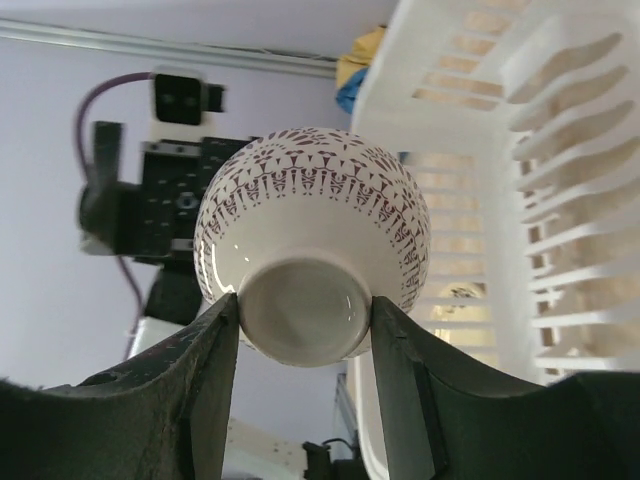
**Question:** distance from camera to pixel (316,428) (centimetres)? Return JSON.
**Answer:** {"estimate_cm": 102.0}

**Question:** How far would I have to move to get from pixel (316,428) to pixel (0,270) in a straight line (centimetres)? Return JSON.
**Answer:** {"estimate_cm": 82.0}

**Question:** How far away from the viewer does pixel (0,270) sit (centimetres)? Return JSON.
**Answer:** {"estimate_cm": 82.6}

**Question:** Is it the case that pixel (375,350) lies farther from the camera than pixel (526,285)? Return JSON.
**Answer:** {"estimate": false}

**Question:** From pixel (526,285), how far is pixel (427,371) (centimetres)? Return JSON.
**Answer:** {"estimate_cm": 28.2}

